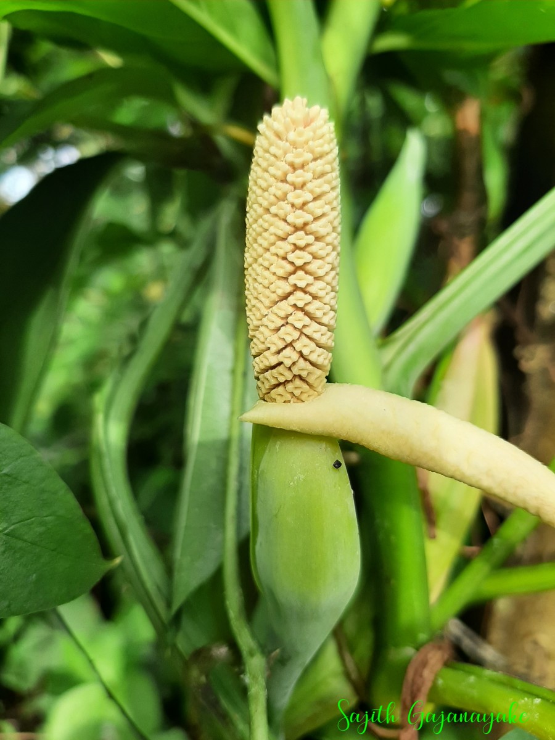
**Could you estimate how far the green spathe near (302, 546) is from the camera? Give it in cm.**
15.1cm

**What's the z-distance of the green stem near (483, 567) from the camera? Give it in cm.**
19.1cm

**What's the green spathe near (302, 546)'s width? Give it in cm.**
2.2cm

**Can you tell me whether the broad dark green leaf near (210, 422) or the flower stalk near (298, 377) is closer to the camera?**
the flower stalk

